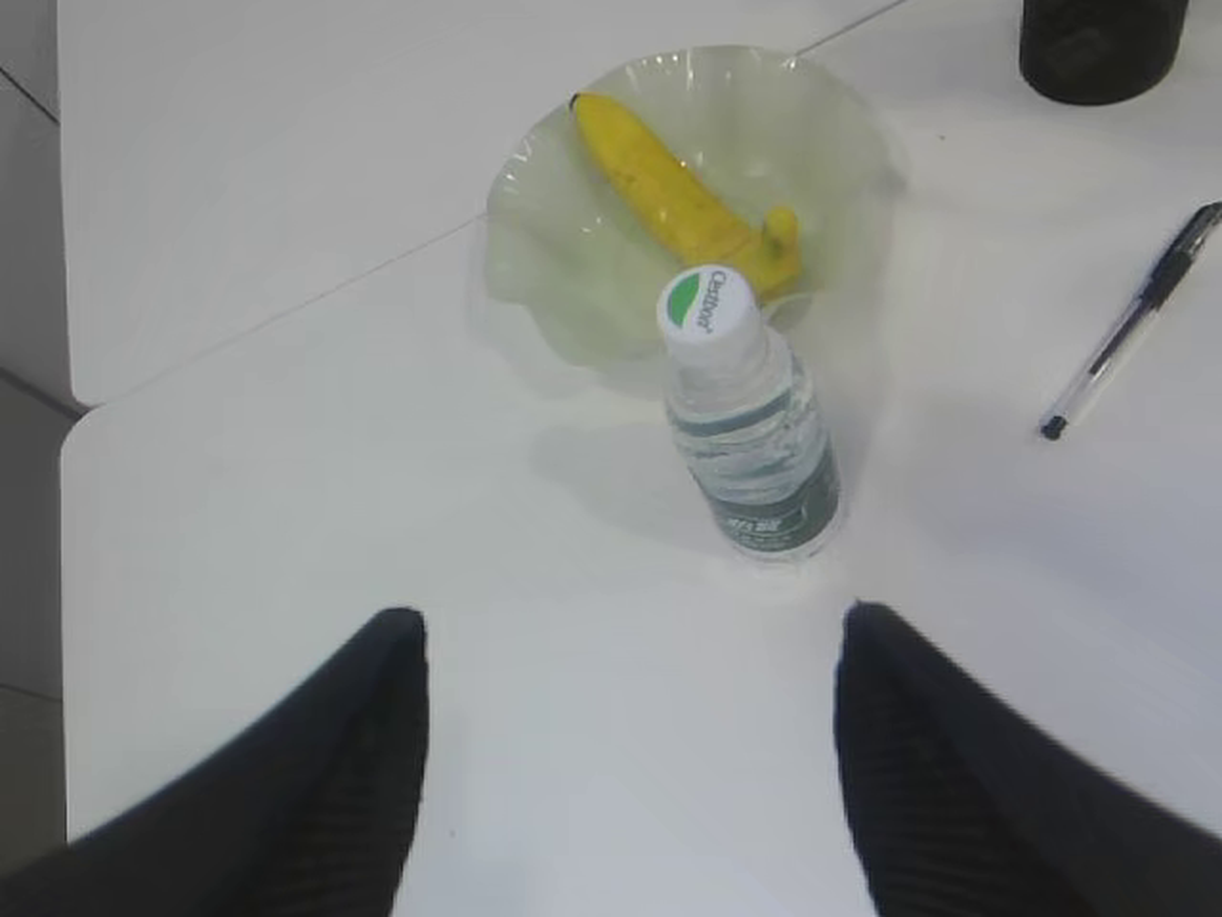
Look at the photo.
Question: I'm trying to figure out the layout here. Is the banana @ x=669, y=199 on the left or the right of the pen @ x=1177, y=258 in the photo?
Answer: left

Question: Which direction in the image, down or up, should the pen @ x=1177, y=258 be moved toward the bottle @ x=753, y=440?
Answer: down

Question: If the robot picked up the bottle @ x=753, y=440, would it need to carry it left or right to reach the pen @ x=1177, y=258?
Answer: right

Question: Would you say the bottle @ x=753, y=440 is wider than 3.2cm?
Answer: yes

